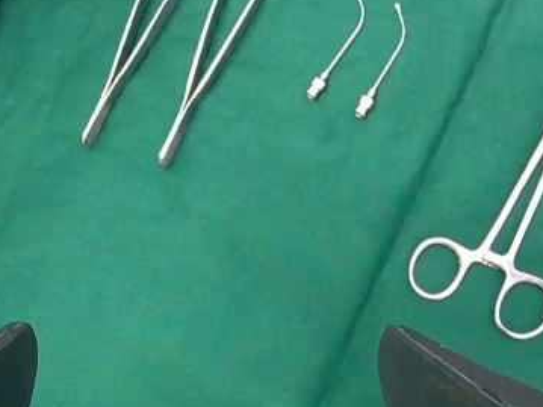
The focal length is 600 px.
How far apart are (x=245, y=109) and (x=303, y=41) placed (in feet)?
0.130

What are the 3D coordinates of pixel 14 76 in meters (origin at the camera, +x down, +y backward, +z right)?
(-0.065, -0.298, -0.131)

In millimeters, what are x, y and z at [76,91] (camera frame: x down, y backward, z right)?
(-55, -290, -96)

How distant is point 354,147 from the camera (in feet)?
0.865

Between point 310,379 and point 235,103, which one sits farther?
point 235,103

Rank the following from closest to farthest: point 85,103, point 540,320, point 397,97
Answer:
point 540,320 → point 397,97 → point 85,103

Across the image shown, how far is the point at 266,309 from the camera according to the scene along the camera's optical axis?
10.10 inches

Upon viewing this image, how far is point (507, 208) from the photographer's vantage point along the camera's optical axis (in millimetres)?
250

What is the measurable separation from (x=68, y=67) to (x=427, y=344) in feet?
0.772

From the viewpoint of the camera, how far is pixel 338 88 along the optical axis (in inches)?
10.63

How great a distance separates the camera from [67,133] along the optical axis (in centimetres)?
28.7

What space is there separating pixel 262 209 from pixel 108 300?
8.3 centimetres

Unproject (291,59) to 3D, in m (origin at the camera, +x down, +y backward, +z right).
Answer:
(-0.064, -0.276, 0.008)

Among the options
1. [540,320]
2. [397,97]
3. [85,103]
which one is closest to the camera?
[540,320]

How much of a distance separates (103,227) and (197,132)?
6.3cm

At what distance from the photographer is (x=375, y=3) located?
0.274m

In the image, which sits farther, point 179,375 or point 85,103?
point 85,103

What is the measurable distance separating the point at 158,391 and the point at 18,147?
0.458ft

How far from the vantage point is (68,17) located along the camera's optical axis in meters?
0.298

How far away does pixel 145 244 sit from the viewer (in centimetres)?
27.1

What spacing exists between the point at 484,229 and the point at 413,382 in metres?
0.141

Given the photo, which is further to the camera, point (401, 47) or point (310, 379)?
point (401, 47)

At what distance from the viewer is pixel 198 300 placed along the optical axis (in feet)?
0.859
